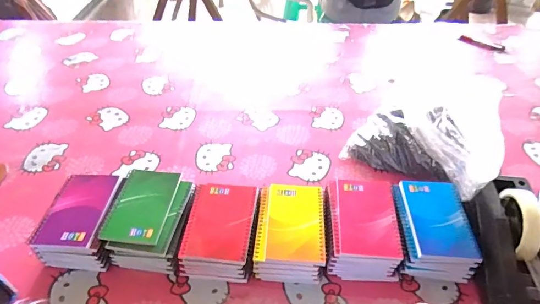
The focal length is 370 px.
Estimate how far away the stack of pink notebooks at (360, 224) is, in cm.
55.2
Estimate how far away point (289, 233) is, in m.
0.524
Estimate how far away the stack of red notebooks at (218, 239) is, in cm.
55.1
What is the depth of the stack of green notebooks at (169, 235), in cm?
56.3
